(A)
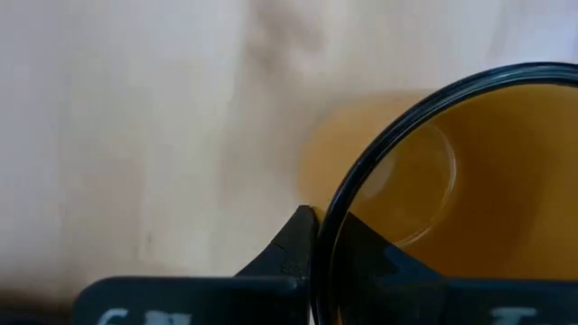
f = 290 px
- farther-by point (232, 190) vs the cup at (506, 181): 3.8 centimetres
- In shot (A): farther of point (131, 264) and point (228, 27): Point (131, 264)
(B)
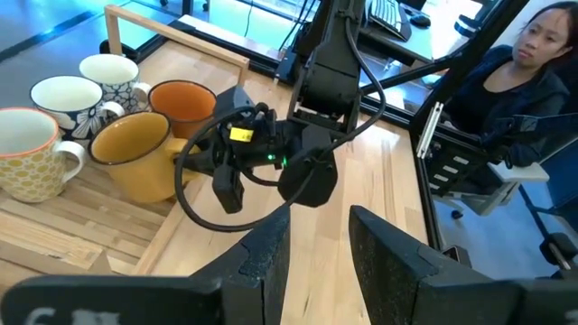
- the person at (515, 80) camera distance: 110.0 centimetres
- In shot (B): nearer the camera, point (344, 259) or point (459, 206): Point (344, 259)
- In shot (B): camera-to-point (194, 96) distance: 52.5 centimetres
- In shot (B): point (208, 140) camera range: 40.6 centimetres
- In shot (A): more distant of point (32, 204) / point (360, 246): Point (32, 204)
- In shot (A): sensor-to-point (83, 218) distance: 18.0 centimetres
